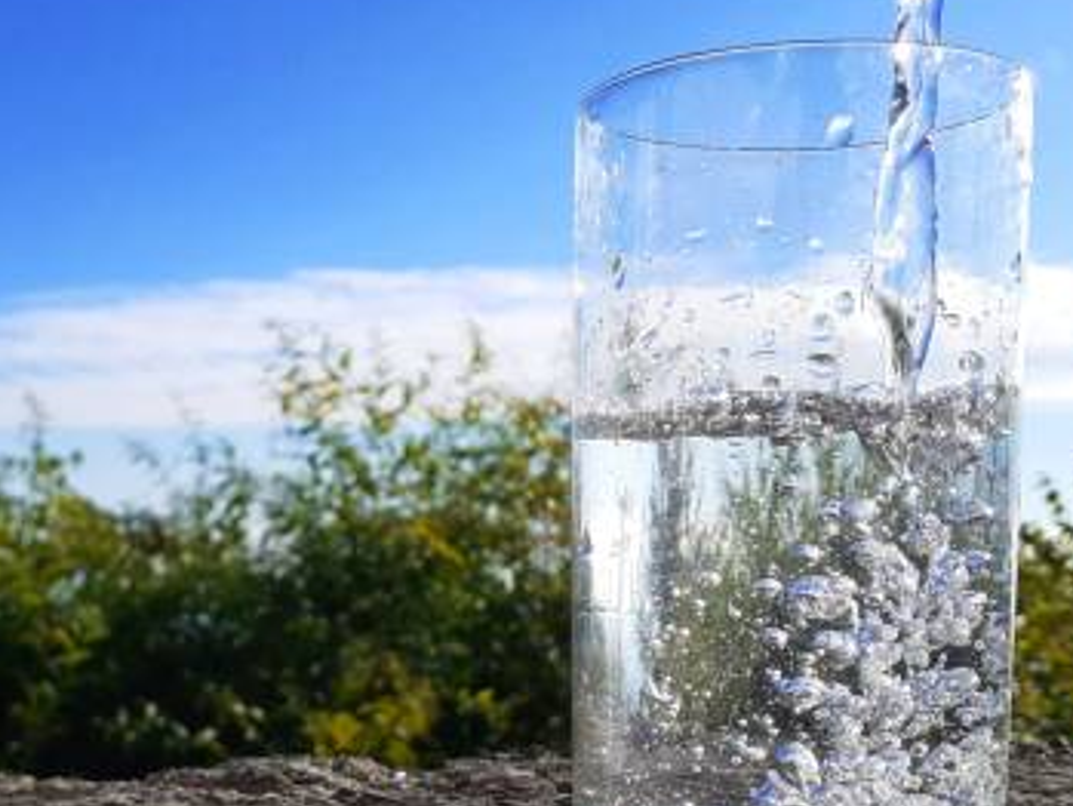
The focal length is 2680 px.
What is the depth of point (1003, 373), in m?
0.385
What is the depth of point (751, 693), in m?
0.377
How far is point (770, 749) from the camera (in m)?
0.378
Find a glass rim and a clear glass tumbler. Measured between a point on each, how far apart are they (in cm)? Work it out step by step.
Glass rim: at (779, 47), depth ≈ 38.2 cm
Clear glass tumbler: at (788, 524), depth ≈ 37.3 cm
Gap across the image ≈ 6.8 cm
Depth gap = 38.2 − 37.3 = 0.9 cm
Total distance = √(gap across the image² + depth gap²) = √(6.8² + 0.9²) = 6.9 cm
